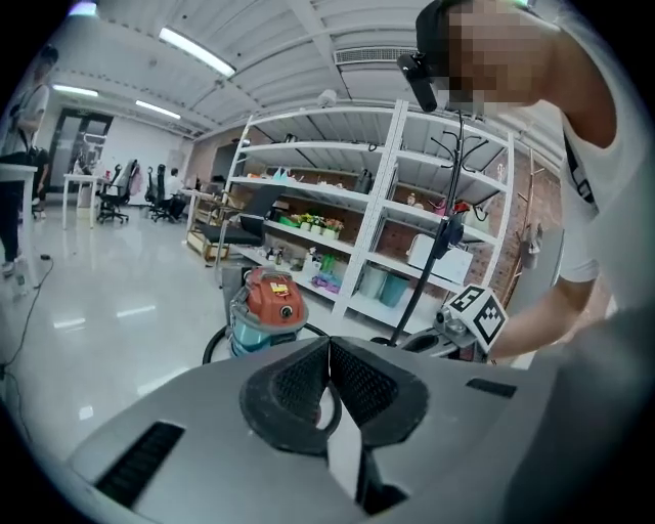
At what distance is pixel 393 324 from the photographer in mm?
1145

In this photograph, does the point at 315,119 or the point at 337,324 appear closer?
the point at 337,324

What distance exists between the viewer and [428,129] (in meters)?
1.02

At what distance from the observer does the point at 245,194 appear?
2.55 meters

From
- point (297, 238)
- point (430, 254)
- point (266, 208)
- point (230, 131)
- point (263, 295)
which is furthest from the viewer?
point (230, 131)

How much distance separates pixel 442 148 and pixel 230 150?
3.21 metres

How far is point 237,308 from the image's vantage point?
0.51 m

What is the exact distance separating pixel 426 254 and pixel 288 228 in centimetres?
124.7

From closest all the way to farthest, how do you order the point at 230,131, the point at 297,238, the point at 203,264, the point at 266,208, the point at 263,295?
1. the point at 263,295
2. the point at 266,208
3. the point at 203,264
4. the point at 297,238
5. the point at 230,131

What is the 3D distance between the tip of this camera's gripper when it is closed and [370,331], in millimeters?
1313

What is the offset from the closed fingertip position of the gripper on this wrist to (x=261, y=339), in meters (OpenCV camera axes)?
(-0.257, 0.236, 0.395)

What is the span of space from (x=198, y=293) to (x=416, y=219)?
1.90 m

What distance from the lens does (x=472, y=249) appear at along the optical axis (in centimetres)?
129.6

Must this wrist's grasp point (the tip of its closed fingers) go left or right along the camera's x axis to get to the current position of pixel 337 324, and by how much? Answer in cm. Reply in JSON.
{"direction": "right", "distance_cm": 5.7}

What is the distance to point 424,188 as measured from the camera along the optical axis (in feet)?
4.82

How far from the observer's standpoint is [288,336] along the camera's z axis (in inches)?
20.86

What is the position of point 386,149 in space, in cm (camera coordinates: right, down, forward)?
(45.8, -89.4, 104.9)

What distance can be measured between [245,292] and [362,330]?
3.400 ft

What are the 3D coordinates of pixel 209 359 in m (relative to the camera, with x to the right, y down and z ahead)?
(-0.565, 0.468, 0.545)

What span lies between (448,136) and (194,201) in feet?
13.04

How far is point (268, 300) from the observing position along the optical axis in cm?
50.0

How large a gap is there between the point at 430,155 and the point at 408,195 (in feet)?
1.91

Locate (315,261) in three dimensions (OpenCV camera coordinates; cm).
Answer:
(-14.8, 0.8, 166.1)

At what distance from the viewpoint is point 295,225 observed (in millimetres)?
1684

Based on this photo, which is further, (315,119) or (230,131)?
(230,131)

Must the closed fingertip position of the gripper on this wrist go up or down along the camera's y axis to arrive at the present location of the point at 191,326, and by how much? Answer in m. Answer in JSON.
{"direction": "down", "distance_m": 0.331}

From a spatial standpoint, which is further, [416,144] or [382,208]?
[416,144]
